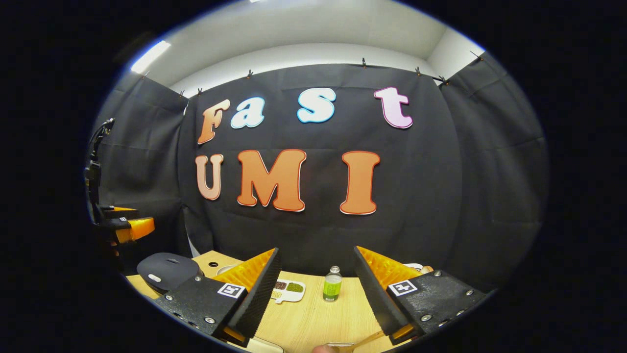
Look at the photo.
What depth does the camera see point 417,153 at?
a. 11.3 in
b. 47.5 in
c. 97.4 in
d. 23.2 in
d
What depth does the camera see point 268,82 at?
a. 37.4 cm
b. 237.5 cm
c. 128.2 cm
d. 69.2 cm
d
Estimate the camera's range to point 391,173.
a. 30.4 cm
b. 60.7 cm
b
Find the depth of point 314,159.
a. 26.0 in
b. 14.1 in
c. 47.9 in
a
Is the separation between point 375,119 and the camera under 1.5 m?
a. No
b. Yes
b
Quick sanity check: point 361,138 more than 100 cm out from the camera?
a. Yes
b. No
b
